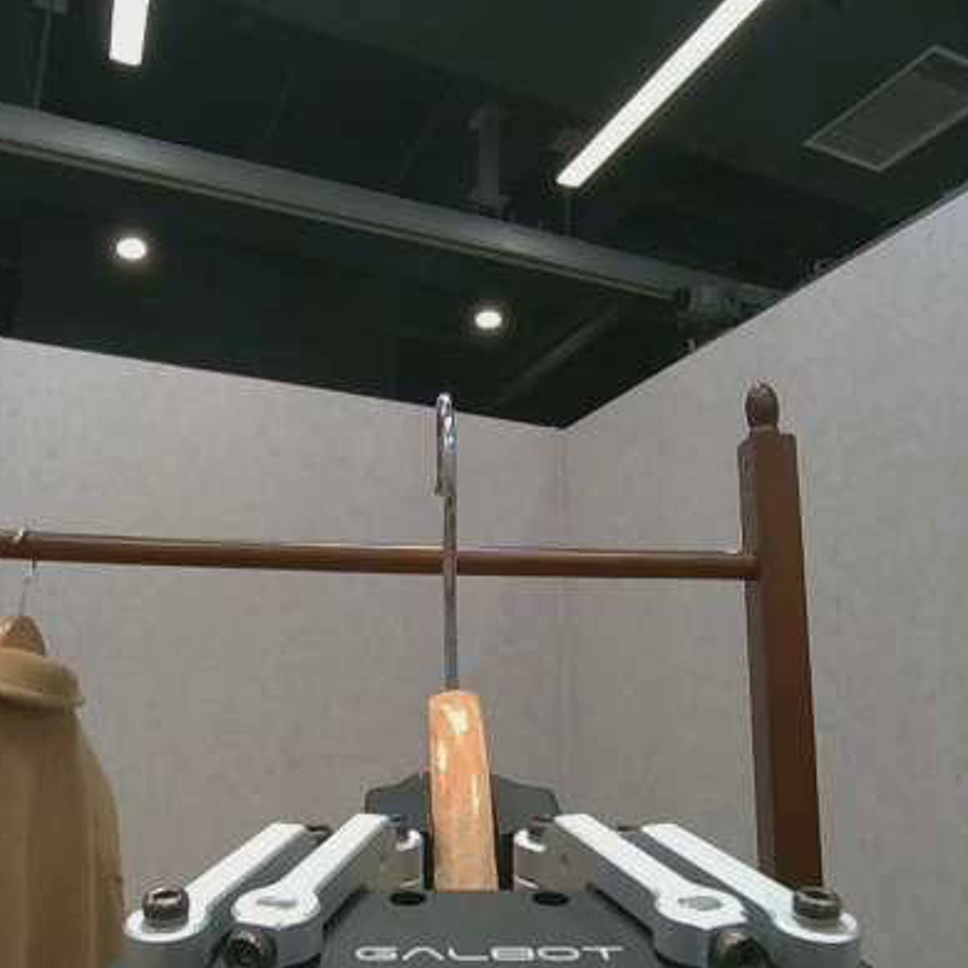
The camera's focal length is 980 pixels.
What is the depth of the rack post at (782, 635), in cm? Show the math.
Actual size ≈ 4.5 cm
Edge pixels: (748, 637), (808, 634)
Apparent size = √((808 - 748)² + (637 - 634)²) = 60 px
Distance = focal length × actual size / apparent size = 980 × 4.5 / 60 = 73.5 cm
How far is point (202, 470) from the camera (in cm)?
246.8
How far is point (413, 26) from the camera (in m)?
3.467
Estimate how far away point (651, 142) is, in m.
4.559
